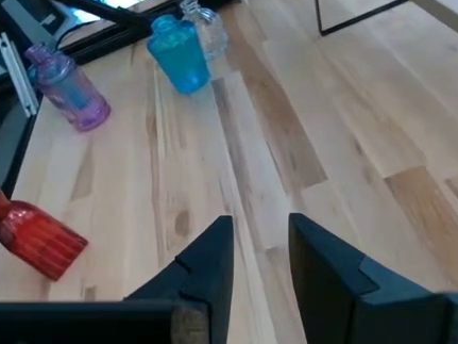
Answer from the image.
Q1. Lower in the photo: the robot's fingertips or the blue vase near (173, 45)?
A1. The robot's fingertips.

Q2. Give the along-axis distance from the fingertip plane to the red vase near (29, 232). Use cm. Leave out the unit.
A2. 19.4

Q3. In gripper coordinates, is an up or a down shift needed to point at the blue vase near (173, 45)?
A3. up

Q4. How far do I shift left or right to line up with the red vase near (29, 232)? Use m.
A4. left 0.204

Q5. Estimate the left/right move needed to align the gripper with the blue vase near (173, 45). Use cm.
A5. left 8.1

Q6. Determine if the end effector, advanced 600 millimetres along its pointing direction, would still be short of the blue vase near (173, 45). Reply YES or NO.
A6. NO.

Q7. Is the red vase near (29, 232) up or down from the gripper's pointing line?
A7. down

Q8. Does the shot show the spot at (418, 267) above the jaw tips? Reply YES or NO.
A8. NO.

